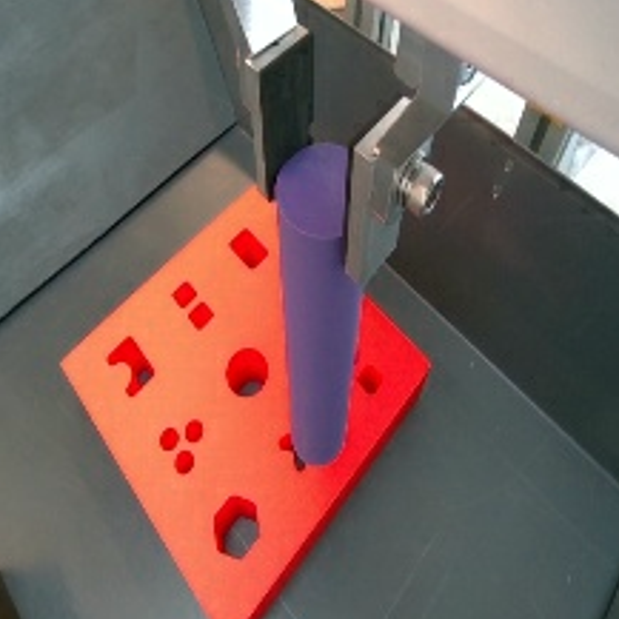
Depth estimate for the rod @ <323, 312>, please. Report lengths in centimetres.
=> 16.7 centimetres
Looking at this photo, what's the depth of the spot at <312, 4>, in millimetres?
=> 443 millimetres
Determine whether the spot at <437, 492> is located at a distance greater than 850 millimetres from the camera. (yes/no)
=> no
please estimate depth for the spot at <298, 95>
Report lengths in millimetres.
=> 144 millimetres
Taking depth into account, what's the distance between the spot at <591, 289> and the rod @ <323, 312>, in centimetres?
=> 27.7 centimetres
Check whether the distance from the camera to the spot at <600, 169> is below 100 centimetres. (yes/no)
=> yes
